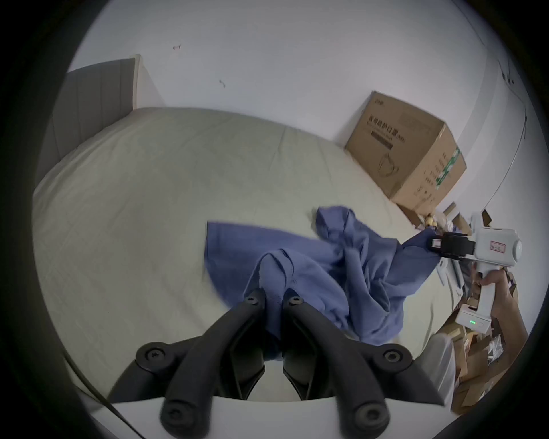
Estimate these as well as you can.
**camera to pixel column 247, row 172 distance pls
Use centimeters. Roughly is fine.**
41 cm

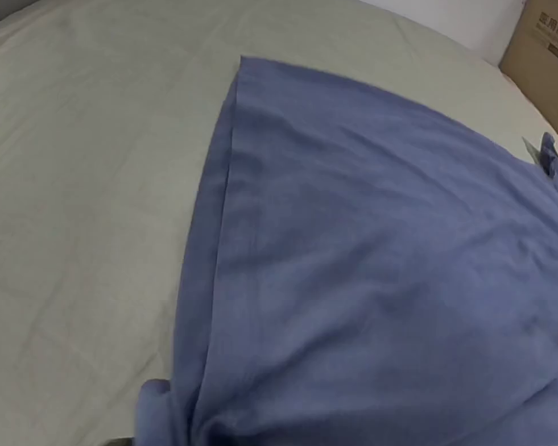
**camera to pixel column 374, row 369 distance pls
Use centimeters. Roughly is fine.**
16 cm

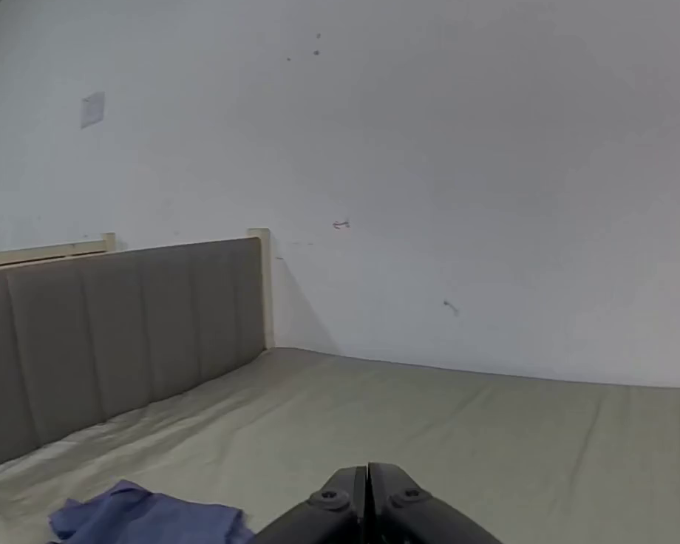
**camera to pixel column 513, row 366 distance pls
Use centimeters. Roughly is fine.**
105 cm

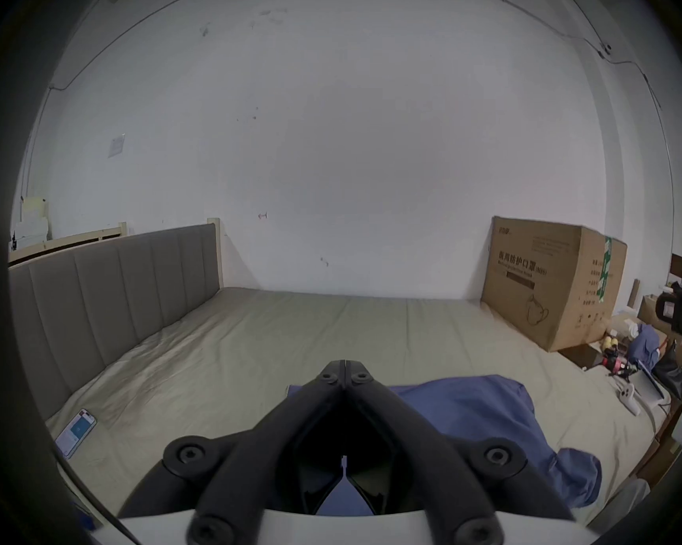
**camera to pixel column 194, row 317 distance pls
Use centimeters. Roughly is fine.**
78 cm

